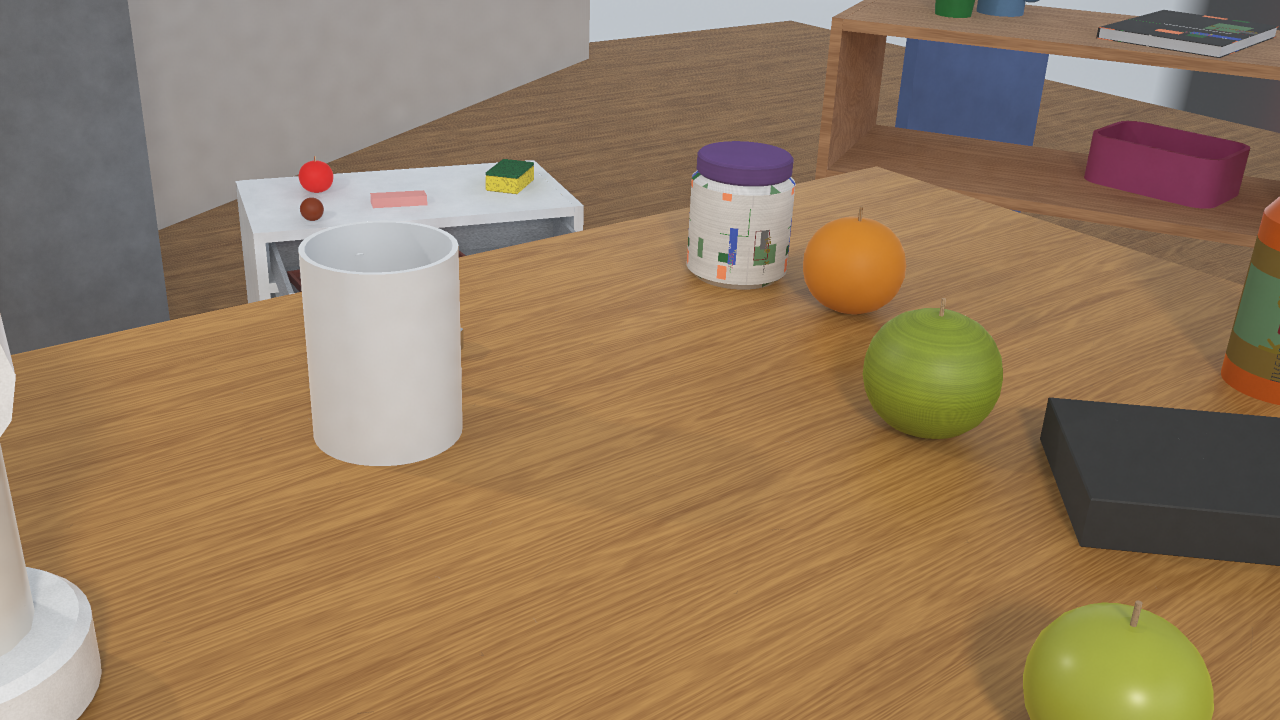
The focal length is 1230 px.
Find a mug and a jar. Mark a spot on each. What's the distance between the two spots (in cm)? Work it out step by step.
Mug: pixel (383, 340), depth ≈ 62.8 cm
Jar: pixel (740, 214), depth ≈ 88.1 cm
Offset across the image ≈ 22.4 cm
Depth offset = 88.1 − 62.8 = 25.3 cm
Total distance = √(offset across the image² + depth offset²) = √(22.4² + 25.3²) = 33.8 cm
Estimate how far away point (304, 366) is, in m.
0.764
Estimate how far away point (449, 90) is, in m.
4.628
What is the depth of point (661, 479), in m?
0.658
